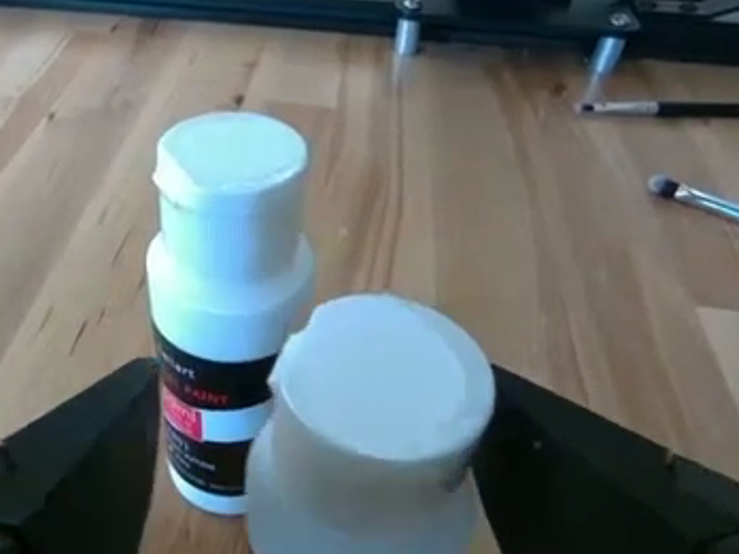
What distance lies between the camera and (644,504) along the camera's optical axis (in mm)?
68

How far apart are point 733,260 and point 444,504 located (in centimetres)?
23.1

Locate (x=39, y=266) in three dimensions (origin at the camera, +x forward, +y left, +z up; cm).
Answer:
(22.9, 11.7, 0.4)

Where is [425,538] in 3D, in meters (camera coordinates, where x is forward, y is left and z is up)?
(0.092, -0.007, -0.034)

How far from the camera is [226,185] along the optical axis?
0.113 metres

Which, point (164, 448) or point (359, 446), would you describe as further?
point (164, 448)

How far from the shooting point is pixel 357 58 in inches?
15.01

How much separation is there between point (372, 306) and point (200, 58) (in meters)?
0.311

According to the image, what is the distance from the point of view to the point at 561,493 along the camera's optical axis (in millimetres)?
82

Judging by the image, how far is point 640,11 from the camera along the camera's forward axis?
398mm

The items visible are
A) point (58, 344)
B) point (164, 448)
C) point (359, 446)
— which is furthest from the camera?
point (58, 344)

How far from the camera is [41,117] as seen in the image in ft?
0.993

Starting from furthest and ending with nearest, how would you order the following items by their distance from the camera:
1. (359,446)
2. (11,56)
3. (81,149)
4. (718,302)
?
(11,56)
(81,149)
(718,302)
(359,446)

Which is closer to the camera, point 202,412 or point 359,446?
point 359,446

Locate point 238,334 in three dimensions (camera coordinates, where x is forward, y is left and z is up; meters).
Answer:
(0.127, 0.025, -0.011)

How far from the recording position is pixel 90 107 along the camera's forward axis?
31.4cm

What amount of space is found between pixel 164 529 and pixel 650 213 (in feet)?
0.747

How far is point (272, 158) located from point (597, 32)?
1.031 feet

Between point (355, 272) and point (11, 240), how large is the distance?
0.128 m

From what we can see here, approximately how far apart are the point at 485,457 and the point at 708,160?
283 millimetres

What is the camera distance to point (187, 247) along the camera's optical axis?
121 mm

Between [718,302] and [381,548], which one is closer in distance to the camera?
[381,548]

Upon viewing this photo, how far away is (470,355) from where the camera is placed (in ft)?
0.296
